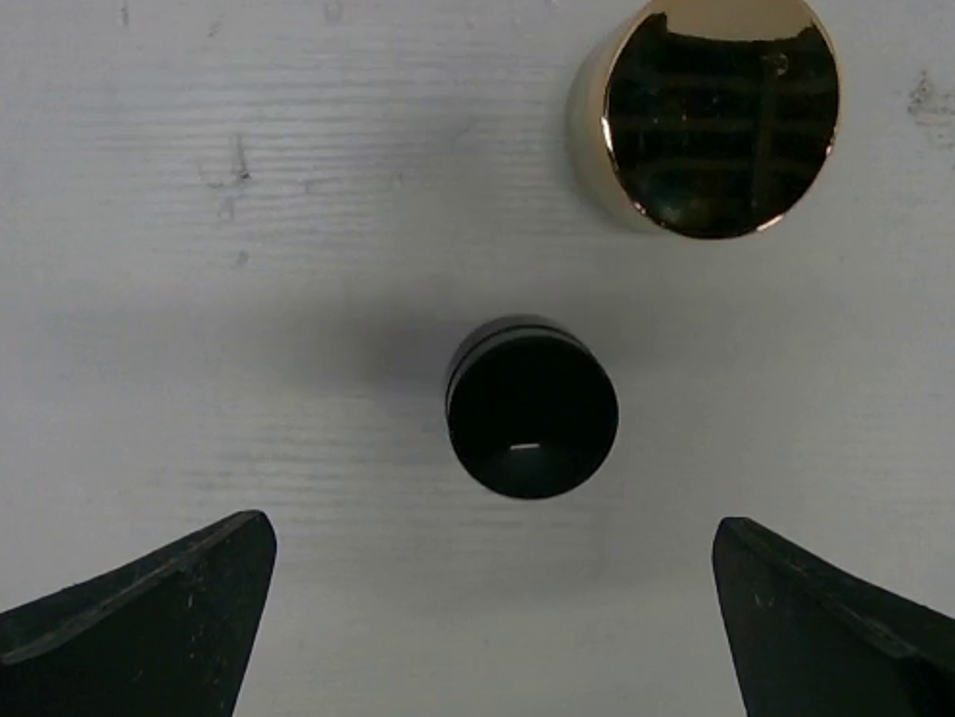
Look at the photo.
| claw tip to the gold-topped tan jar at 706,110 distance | 99 millimetres |
